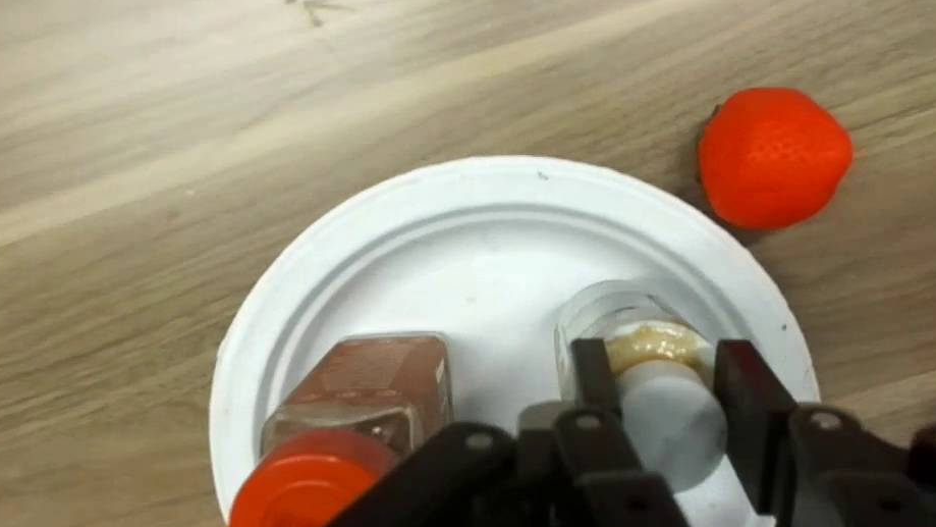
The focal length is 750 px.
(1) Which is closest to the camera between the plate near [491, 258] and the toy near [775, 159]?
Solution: The nearer one is the toy.
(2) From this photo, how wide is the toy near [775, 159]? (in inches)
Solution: About 1.7 inches across.
